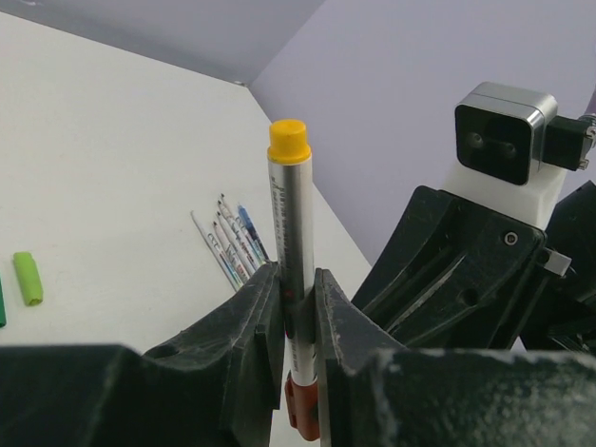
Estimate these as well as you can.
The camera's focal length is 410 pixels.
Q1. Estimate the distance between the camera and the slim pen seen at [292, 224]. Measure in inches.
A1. 4 inches.

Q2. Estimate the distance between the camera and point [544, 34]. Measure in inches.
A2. 26 inches.

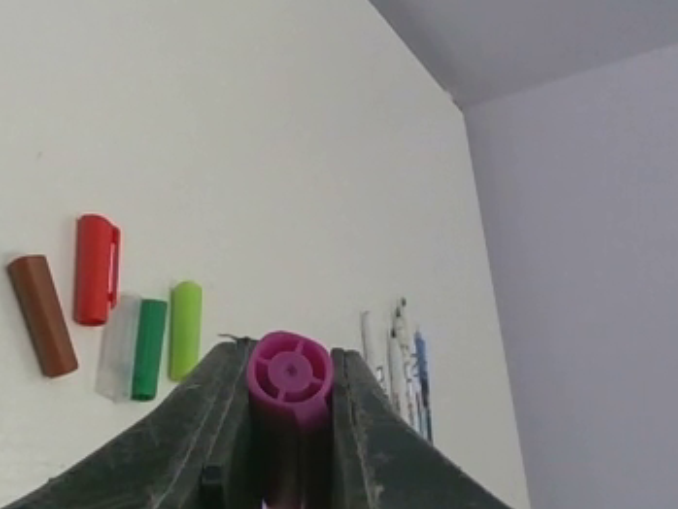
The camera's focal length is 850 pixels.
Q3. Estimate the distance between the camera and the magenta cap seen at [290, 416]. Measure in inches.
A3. 5 inches.

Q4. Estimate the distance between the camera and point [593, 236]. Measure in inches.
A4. 35 inches.

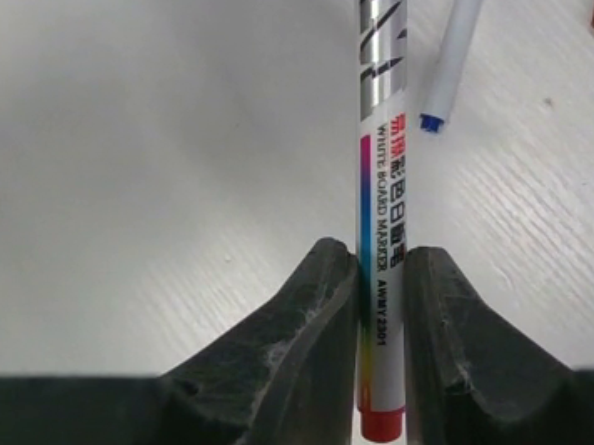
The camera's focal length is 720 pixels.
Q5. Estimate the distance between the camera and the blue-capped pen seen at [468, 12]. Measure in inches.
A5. 10 inches.

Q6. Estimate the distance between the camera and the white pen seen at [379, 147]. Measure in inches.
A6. 5 inches.

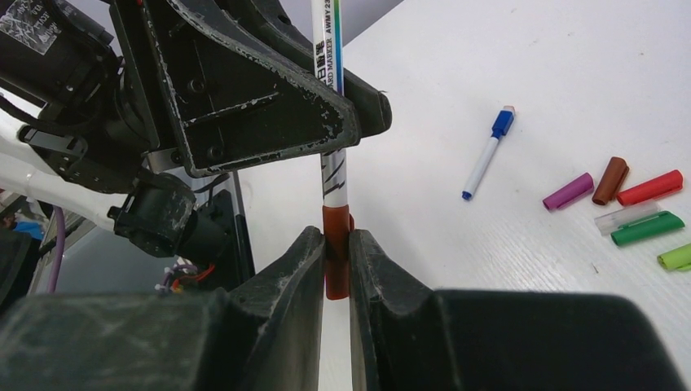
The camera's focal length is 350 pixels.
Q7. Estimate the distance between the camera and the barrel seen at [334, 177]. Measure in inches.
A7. 5 inches.

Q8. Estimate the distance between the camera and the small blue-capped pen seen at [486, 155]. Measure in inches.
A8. 14 inches.

